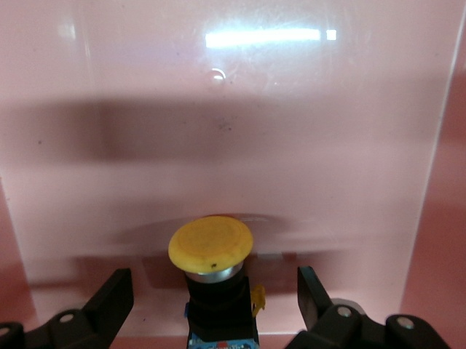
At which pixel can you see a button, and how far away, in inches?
x=212, y=247, 5.1 inches
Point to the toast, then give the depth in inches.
No toast in view, so I can't say.
